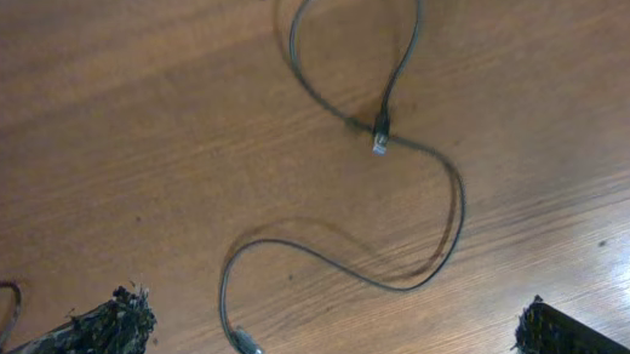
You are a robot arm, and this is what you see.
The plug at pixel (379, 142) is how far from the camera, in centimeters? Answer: 36.9 cm.
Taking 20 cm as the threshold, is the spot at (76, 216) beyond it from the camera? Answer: Yes.
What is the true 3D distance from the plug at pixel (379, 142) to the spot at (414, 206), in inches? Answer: Around 2.7 in, point to point.
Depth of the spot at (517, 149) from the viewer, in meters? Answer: Approximately 0.365 m.
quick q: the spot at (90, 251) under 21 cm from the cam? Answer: No.
